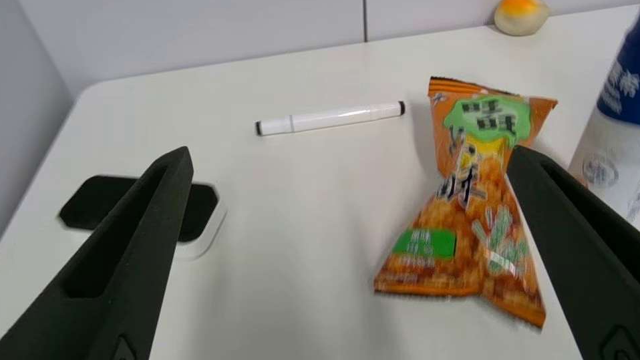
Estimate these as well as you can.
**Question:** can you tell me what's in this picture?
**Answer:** a pair of dark gripper fingers reaches over a white surface with a white pen-like marker, an orange snack packet, a black and white rounded block, a blue and white container and a small orange and cream object at the back.

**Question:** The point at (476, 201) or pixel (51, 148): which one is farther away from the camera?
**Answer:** Pixel (51, 148) is deeper.

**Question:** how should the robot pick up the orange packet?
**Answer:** gently, without crushing it

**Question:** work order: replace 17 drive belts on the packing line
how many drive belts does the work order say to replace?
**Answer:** it says to replace 17 drive belts.

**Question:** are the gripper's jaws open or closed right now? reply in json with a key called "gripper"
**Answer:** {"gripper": "open"}

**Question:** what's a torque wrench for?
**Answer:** it tightens a bolt or nut to a set amount of torque.

